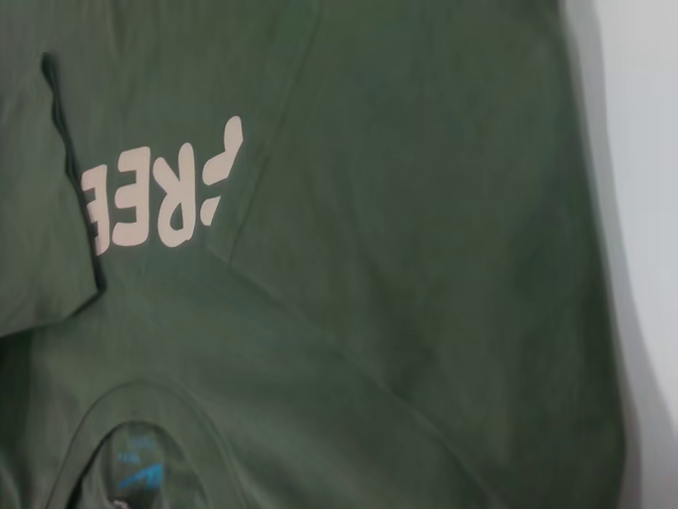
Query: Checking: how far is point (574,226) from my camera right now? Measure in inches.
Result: Roughly 8.2 inches from the viewpoint.
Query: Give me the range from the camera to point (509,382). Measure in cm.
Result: The camera is 21.5 centimeters from point (509,382).
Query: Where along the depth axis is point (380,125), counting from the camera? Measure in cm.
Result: About 25.1 centimeters.
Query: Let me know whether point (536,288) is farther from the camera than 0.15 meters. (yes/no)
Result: Yes
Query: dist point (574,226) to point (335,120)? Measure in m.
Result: Close to 0.106 meters.
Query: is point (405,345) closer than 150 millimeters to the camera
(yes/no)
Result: No
